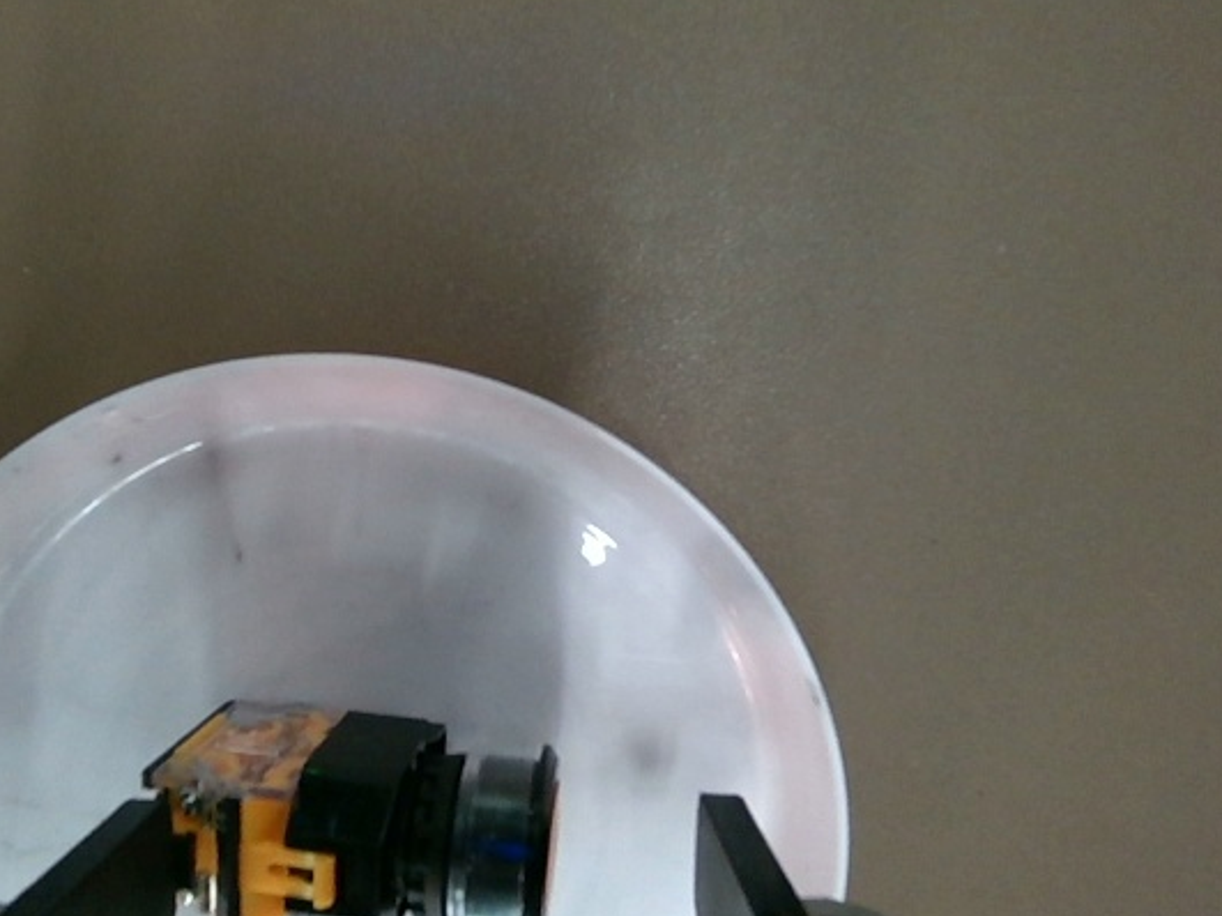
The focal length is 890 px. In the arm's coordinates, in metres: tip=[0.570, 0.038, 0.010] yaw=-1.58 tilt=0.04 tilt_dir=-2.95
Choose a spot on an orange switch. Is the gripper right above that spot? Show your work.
Orange switch: pixel (360, 827)
Going straight down, the gripper lands at: (443, 816)
Gap right in the image ≈ -0.013 m
Gap up in the image ≈ 0.008 m
Image right, in the arm's axes = (cos(yaw), sin(yaw)) = (cos(-1.58), sin(-1.58)) = (-0.009, -1.000)
Image up, in the arm's axes = (-sin(yaw), cos(yaw)) = (1.000, -0.009)
Move = gap right · image right + gap up · image up = -0.013 · (-0.009, -1.000) + 0.008 · (1.000, -0.009) = (0.008, 0.013) m
New position = tip + move = (0.570, 0.038) + (0.008, 0.013) = (0.578, 0.051) m
Distance to move = √(0.008² + 0.013²) = 0.015 m
Lined up (within 0.02 m)? 0.015 < 0.02, so yes
